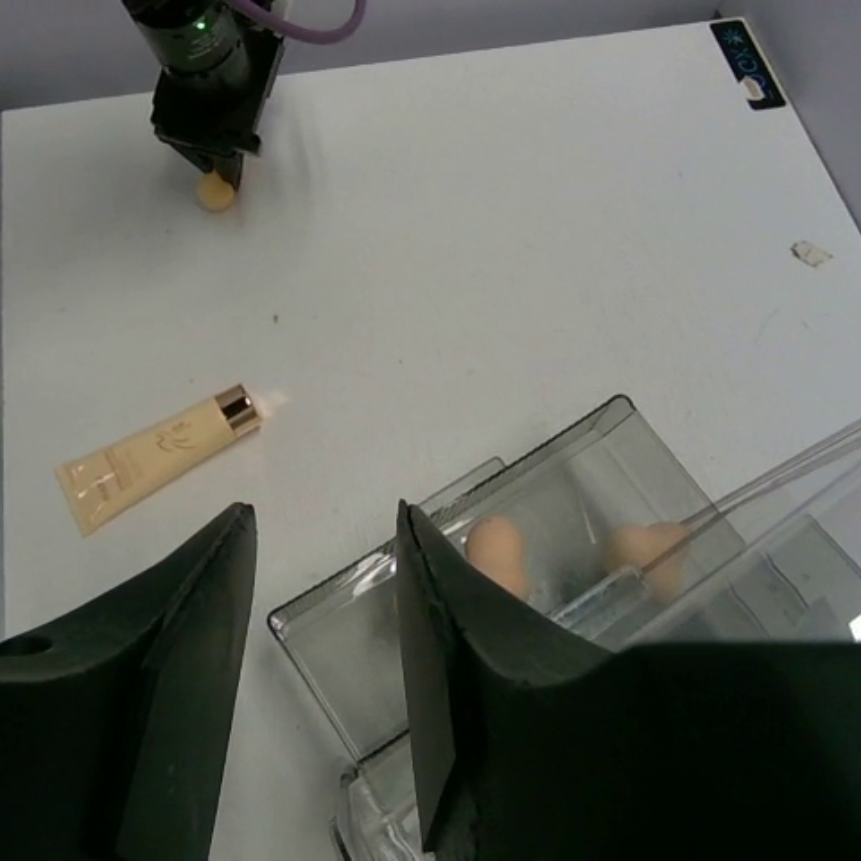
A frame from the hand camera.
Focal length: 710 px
If this photo were flipped left to right, which half would the gold cap @ x=234, y=402 appear in, left or right?
[A] right [B] left
Answer: [A]
I want a half-size crop that includes the slim beige tube. Which half do I discard, left or right?
[A] left [B] right
Answer: [B]
